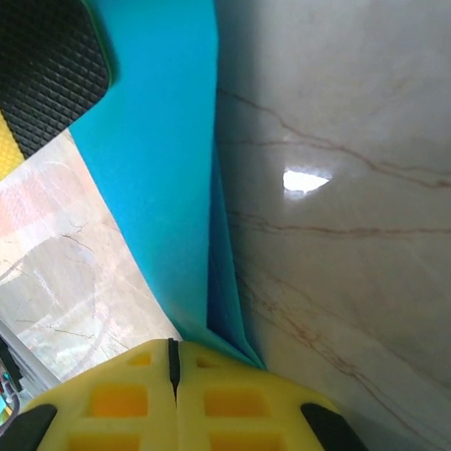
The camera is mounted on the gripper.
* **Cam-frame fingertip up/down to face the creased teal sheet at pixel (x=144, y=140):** up
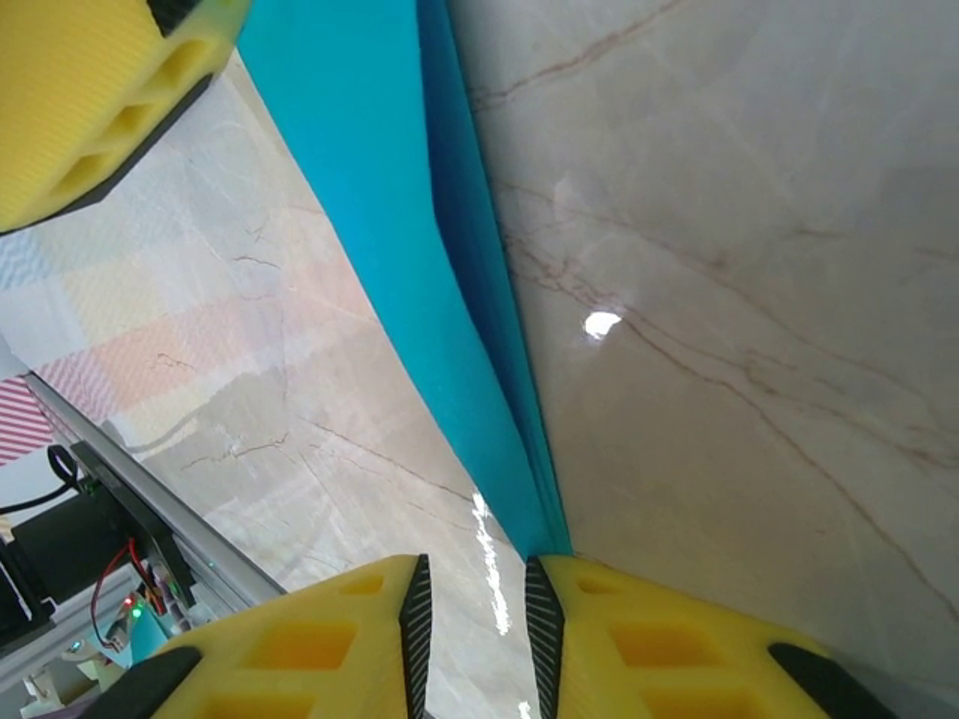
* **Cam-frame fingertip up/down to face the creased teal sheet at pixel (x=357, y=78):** up
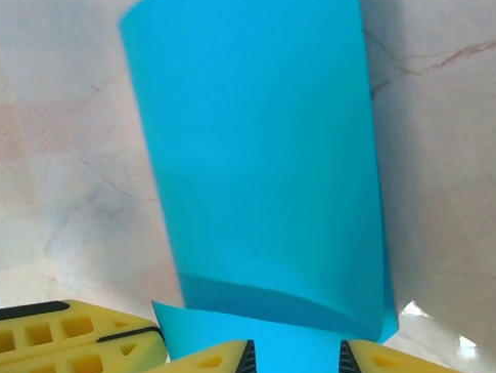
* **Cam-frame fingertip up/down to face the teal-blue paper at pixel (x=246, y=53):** up
